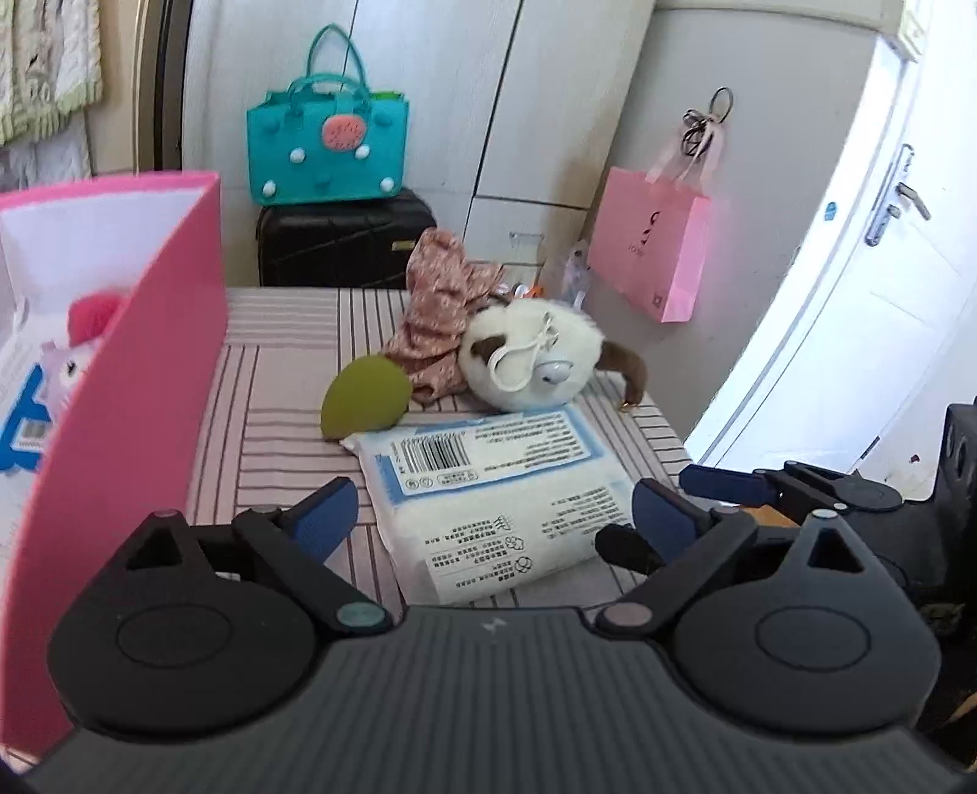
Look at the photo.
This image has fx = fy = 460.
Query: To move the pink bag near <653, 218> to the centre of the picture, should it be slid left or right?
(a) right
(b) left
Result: (b) left
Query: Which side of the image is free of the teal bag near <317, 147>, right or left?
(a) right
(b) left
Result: (a) right
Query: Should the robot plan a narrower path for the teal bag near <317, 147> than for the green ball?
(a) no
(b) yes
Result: (a) no
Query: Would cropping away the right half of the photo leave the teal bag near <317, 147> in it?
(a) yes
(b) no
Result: (a) yes
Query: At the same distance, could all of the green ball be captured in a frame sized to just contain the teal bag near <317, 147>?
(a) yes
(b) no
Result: (a) yes
